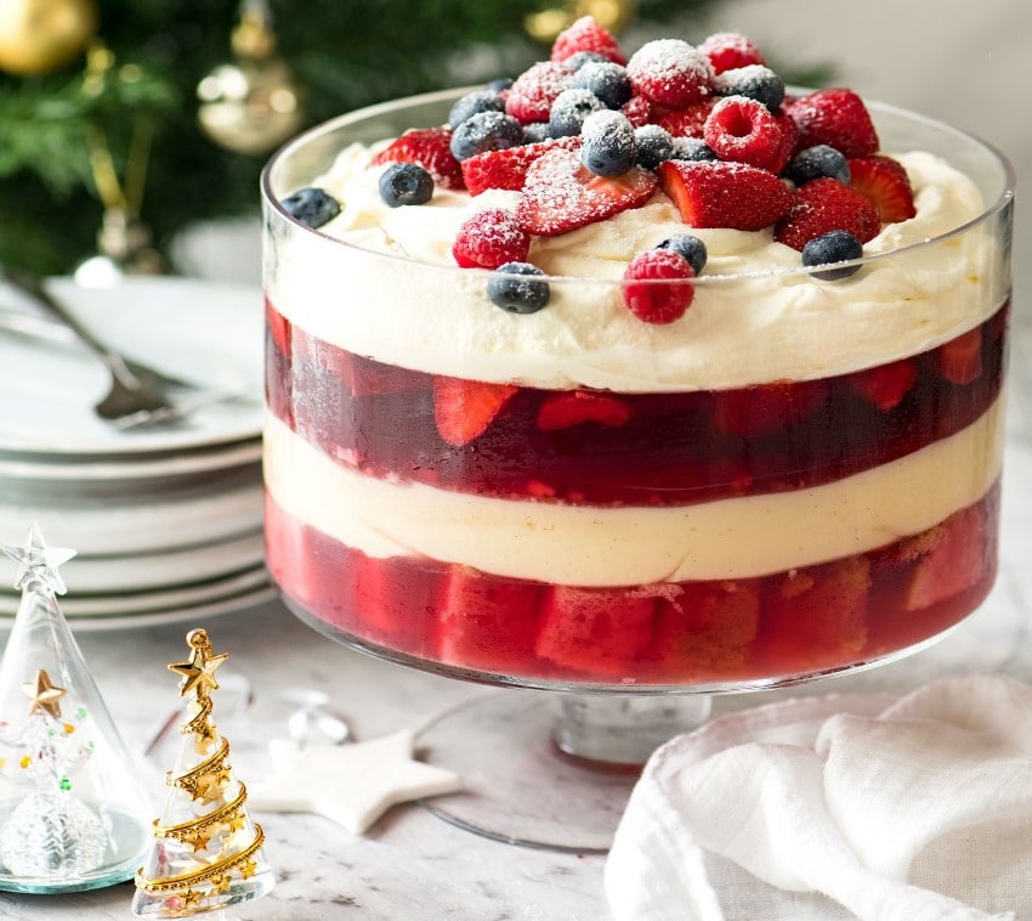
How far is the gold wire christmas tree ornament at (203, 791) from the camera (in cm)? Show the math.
Opposite edges: (203, 629), (156, 918)
Real size: about 8.1 cm
Size in the image = sqrt((203 - 156)^2 + (918 - 629)^2) = 293 px
Focal length: about 2960 px
Distance = focal length * real size / size in the image = 2960 * 8.1 / 293 = 81.8 cm
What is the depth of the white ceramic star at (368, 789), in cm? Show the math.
Opposite edges: (248, 793), (458, 776)
Real size: about 6.5 cm
Size in the image = sqrt((458 - 248)^2 + (793 - 776)^2) = 211 px
Distance = focal length * real size / size in the image = 2960 * 6.5 / 211 = 91.2 cm
